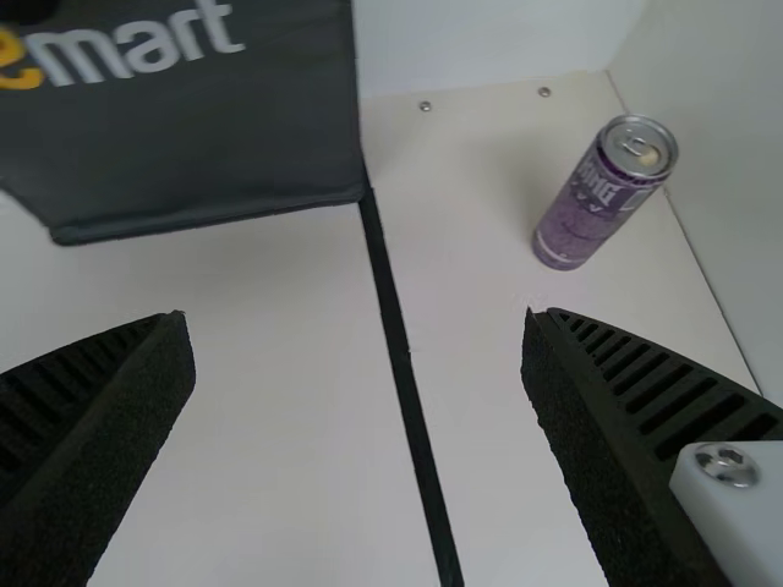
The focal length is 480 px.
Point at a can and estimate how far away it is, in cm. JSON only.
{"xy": [631, 155], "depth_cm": 33.0}
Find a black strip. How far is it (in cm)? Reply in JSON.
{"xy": [436, 514], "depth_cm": 37.7}
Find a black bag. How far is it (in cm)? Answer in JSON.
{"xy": [155, 115], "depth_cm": 32.9}
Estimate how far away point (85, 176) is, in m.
0.373
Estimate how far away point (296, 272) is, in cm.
44.7
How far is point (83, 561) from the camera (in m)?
0.072
